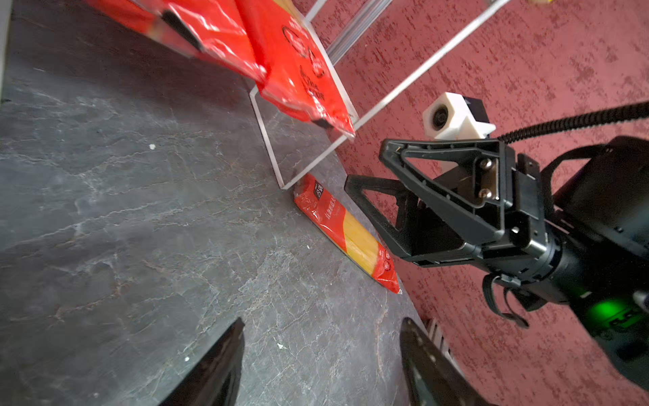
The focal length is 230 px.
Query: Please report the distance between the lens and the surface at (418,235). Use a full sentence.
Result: From the lens, the surface at (418,235) is about 193 mm away.
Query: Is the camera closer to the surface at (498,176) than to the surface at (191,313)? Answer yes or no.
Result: Yes
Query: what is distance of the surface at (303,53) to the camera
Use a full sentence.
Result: The image puts the surface at (303,53) at a depth of 162 mm.
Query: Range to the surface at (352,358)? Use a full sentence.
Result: The image puts the surface at (352,358) at a depth of 317 mm.
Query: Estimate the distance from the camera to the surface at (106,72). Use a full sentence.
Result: From where the picture was taken, the surface at (106,72) is about 251 mm away.
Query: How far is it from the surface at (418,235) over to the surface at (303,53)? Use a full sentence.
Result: In the real scene, the surface at (418,235) and the surface at (303,53) are separated by 161 mm, point to point.
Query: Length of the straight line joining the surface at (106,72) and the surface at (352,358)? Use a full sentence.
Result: The surface at (352,358) lies at a distance from the surface at (106,72) of about 442 mm.
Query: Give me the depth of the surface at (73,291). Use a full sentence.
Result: The image puts the surface at (73,291) at a depth of 158 mm.
